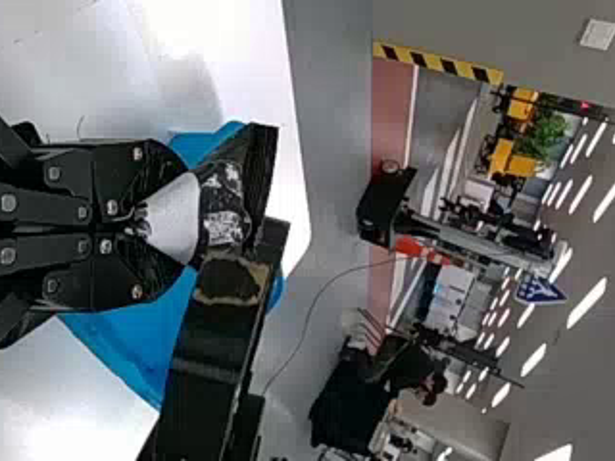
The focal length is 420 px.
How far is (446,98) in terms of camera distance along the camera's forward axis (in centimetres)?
481.2

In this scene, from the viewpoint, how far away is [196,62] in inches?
16.77

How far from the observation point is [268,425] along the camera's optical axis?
3513 mm

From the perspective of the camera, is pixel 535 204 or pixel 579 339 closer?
pixel 579 339

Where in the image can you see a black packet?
(225, 204)

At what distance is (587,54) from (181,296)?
229.2cm

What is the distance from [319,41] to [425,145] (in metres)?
2.97

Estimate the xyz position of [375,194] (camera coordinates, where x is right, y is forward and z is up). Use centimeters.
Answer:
(55.7, 337.9, 29.1)

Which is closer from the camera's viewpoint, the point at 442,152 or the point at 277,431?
the point at 277,431

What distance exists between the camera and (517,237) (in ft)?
10.36

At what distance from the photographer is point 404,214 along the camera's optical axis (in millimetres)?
3423

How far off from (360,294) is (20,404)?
4.37 meters

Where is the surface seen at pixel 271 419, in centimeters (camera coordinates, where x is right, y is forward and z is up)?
(-30.2, 355.9, -162.0)

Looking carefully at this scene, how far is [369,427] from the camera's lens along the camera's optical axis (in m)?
4.44

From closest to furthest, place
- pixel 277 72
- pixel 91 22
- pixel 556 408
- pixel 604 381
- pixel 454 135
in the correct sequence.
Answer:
1. pixel 91 22
2. pixel 277 72
3. pixel 604 381
4. pixel 556 408
5. pixel 454 135

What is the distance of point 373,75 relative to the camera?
2.77 m

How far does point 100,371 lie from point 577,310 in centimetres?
657.9

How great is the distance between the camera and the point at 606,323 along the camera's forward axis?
4.75 metres
